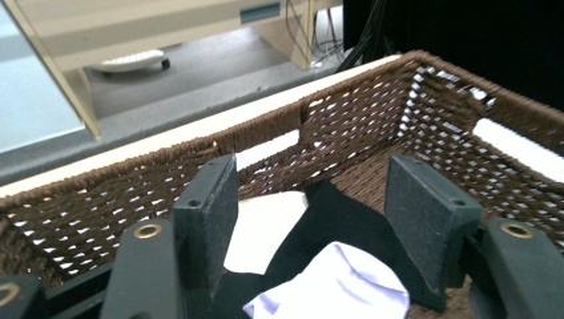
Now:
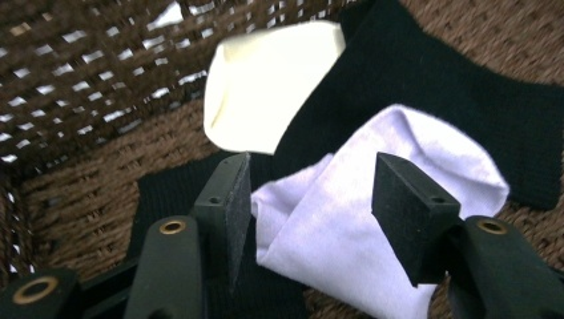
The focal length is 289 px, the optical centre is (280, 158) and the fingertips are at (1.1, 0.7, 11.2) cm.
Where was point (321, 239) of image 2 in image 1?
out of view
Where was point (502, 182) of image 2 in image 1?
[403, 288]
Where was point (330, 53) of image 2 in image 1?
[299, 210]
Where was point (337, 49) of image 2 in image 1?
[304, 207]
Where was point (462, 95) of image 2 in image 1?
[374, 235]
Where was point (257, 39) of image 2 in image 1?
[255, 201]
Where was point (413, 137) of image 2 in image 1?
[347, 261]
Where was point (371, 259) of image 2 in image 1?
out of view
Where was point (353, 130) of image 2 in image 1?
[312, 257]
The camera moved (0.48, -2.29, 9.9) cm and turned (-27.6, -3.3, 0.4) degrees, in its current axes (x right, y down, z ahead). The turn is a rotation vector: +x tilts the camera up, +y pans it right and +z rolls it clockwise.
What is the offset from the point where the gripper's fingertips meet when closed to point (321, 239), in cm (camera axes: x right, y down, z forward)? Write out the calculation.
Match in image 1: out of view, so can't triangulate
Depth ≈ 13.3 cm
Right of the camera = (x − centre x) × depth / focal length = (321 − 280) × 13.3 / 289 = 1.9 cm
Down from the camera = (y − centre y) × depth / focal length = (239 − 158) × 13.3 / 289 = 3.7 cm
Offset = (right, down, depth) − fingertips = (1.9, 3.7, 13.3) − (1.1, 0.7, 11.2) = (0.8, 3.0, 2.1) cm
Would the fingertips close on that exact spot? no
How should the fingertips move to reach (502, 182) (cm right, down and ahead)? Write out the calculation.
Match in image 1: (403, 288)
Lens distortion: small
With the camera's turn undone = (403, 288) rotated by (27.6, 3.3, -0.4) degrees = (412, 141)
Shift in x = 412 − 502 = -90 px
Pixels from centre = 412 − 280 = 132 px
Depth = (focal length × move right − pixels from centre × move ahead) / shift = (289 × 0.48 − 132 × 9.9) / (-90) = (138.72 − 1306.8) / (-90) = -1168.08 / (-90) = 13.0 cm
Right of the camera = (x − centre x) × depth / focal length = (502 − 280) × 13.0 / 289 = 10.0 cm
Down from the camera = (y − centre y) × depth / focal length = (182 − 158) × 13.0 / 289 = 1.1 cm
Offset = (right, down, depth) − fingertips = (10.0, 1.1, 13.0) − (1.1, 0.7, 11.2) = (8.9, 0.4, 1.8) cm
Would the fingertips close on that exact spot? no
